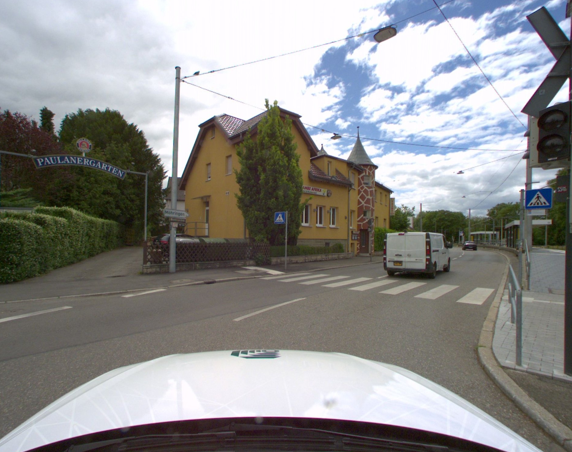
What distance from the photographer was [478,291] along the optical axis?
9.67 m

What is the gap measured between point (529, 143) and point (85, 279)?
38.7 feet

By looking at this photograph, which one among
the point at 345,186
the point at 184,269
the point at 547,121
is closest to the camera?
the point at 547,121

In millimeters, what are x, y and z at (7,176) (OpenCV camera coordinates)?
(-13786, -2430, 13167)

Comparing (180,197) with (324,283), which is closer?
(324,283)

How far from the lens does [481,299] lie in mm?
8477

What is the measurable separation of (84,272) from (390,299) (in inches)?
445

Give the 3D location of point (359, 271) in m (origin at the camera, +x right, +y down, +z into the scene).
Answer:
(3.63, 2.30, 15.44)

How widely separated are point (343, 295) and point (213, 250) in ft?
24.3

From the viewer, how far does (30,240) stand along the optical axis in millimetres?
9021

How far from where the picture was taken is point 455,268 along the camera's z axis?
1761 centimetres

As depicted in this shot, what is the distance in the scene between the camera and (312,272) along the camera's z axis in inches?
584

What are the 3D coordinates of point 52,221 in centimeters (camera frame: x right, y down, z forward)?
(-930, -19, 1072)

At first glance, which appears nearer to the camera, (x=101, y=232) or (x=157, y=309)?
(x=157, y=309)

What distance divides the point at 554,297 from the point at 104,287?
13.0 m

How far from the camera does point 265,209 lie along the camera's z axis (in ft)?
54.2

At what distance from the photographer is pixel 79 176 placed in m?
19.5

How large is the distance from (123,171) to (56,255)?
463 centimetres

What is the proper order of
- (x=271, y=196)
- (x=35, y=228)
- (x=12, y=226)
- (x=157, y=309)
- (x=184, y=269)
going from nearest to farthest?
(x=157, y=309) → (x=12, y=226) → (x=35, y=228) → (x=184, y=269) → (x=271, y=196)

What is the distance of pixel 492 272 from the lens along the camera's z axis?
15944 millimetres

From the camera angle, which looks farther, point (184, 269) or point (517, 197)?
point (184, 269)

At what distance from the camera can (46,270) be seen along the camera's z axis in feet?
33.3

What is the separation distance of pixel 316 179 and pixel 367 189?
25.2ft
